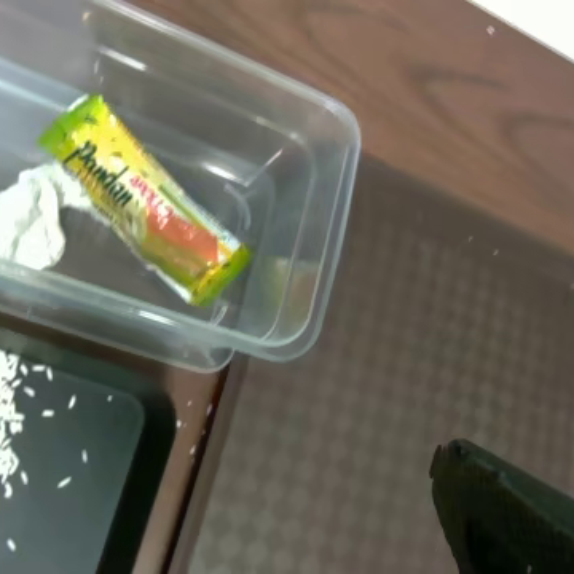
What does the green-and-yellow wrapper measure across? 4.5 centimeters
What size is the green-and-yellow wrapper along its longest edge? 13.5 centimeters
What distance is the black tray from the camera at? 28.0 centimeters
